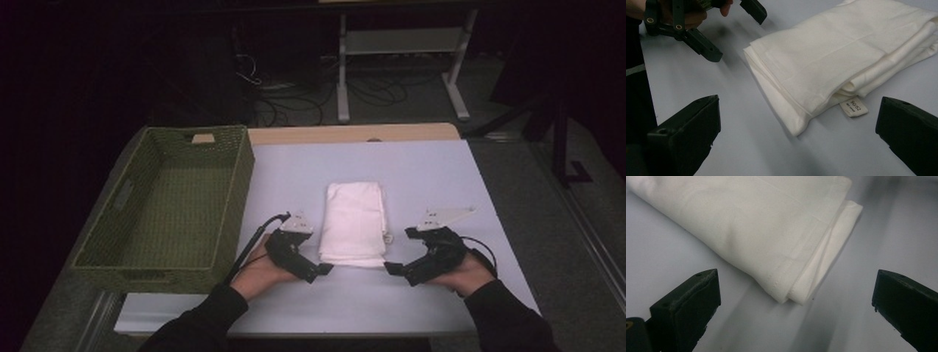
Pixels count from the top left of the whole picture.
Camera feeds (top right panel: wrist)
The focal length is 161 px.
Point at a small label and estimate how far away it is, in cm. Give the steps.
Position in the image: (853, 108)
Opposite edges: (844, 112), (863, 104)
Size in the image = √((863 − 844)² + (112 − 104)²) = 21 px
True size ≈ 2.2 cm
Depth = focal length × true size / size in the image = 161 × 2.2 / 21 = 16.9 cm
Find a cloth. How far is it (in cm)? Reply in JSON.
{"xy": [832, 62], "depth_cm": 17.2}
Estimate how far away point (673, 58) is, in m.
0.263
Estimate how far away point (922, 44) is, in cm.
17.6
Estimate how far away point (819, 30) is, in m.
0.208
